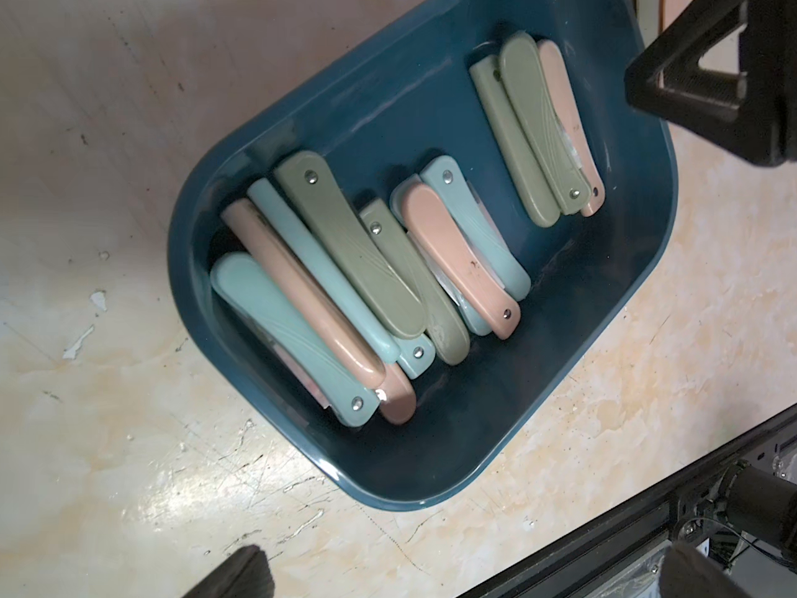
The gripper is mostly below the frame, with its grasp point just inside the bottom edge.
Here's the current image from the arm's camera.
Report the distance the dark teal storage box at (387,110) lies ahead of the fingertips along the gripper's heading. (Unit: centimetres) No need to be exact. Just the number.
18

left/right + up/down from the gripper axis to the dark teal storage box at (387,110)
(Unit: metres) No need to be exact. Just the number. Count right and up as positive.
-0.04, 0.09

